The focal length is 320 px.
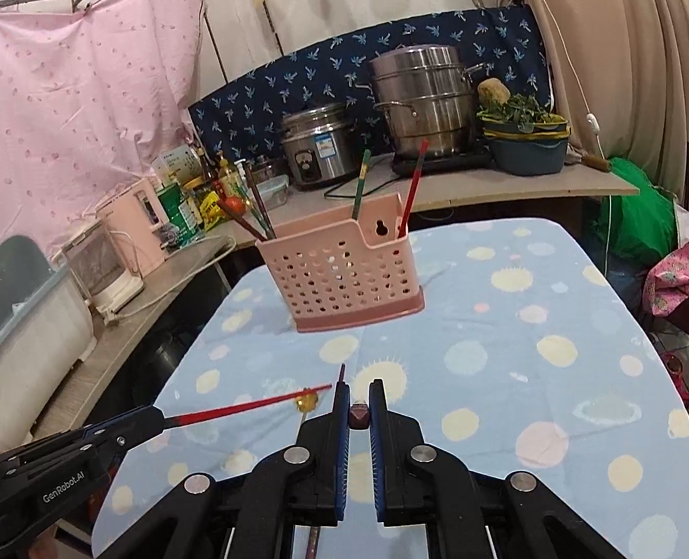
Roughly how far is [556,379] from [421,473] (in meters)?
0.27

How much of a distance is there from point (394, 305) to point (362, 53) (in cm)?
103.1

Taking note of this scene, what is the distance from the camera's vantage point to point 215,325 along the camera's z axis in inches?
22.14

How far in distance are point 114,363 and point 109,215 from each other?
0.46 m

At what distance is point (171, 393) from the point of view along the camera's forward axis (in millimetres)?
427

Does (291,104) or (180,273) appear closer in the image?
(180,273)

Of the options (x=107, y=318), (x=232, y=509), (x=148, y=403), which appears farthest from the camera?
(x=148, y=403)

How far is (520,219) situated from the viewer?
0.56m

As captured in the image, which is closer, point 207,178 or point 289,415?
point 289,415

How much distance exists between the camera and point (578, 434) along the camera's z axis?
19.8cm

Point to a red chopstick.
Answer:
(250, 407)

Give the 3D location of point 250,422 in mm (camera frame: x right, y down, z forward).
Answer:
(-111, 164, 337)

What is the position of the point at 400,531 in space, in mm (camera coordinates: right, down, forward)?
(42, 193, 189)

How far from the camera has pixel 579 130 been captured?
2.684ft

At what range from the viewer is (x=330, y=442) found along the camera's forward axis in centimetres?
8.2

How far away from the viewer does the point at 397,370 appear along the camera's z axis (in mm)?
339

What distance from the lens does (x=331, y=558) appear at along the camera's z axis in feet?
0.60

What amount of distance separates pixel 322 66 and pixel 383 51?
232 millimetres
